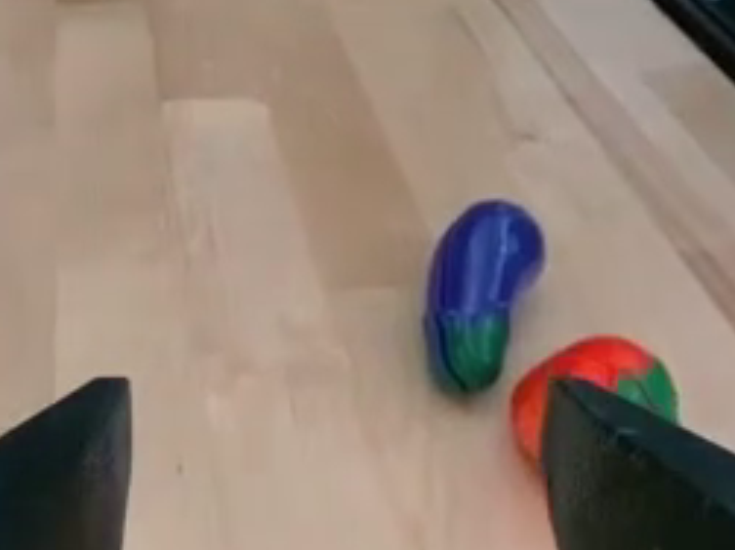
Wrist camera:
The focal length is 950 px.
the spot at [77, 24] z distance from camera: 0.463m.
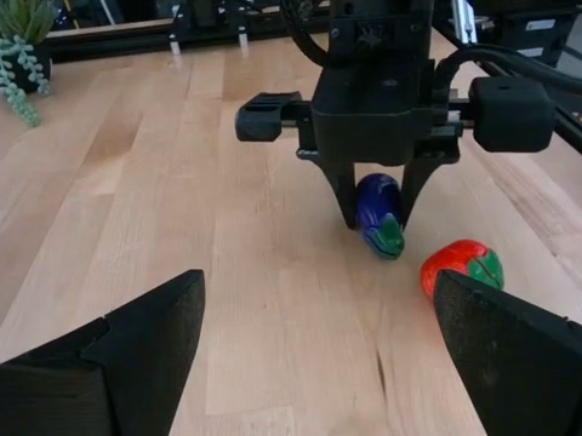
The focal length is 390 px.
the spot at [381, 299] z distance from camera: 0.252m.
